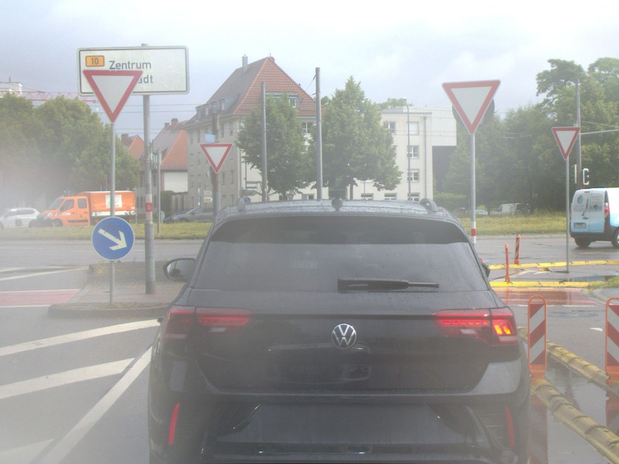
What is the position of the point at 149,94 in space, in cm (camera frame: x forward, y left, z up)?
(2218, 267, 229)

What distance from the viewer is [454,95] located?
1819cm

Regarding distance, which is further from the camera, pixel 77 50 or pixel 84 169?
pixel 77 50

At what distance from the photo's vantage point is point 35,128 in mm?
17791

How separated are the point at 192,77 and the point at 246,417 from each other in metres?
17.1

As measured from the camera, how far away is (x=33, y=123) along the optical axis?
2197 cm

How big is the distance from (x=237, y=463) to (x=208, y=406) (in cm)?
27

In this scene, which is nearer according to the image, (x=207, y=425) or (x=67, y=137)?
(x=207, y=425)

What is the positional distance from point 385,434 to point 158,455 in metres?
0.97

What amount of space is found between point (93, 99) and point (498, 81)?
5.52 m

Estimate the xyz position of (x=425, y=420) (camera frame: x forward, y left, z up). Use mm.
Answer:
(5588, -488, -788)

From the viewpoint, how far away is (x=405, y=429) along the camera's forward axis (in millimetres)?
5592

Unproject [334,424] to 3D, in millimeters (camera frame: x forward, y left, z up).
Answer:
(5620, -107, -810)

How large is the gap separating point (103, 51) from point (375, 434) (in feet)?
57.0

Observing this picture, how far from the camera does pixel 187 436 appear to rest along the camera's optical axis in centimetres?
566

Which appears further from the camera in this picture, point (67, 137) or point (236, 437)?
point (67, 137)

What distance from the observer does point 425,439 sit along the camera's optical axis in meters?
5.61

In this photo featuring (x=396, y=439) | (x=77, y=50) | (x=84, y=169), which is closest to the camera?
(x=396, y=439)

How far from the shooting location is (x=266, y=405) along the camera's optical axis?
5735 millimetres

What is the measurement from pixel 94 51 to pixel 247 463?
17.3 metres

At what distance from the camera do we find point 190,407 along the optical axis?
5.69 meters

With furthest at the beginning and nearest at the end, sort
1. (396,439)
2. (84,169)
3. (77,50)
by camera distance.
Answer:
(77,50), (84,169), (396,439)

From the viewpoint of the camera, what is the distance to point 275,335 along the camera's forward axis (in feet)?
18.6
